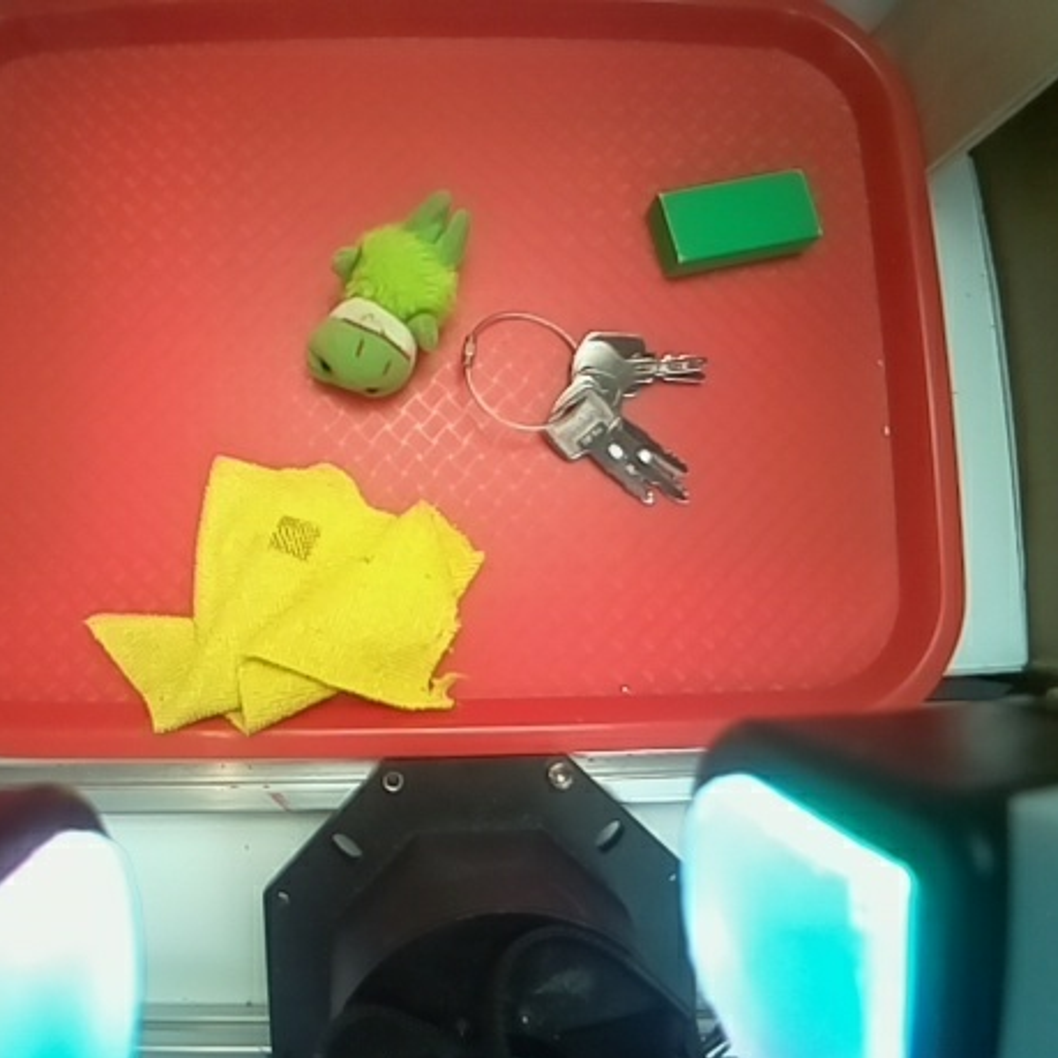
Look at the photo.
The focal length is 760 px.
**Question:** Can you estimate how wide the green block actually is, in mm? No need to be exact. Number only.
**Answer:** 32

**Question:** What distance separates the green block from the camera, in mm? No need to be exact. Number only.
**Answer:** 285

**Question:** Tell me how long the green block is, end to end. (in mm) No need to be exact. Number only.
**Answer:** 65

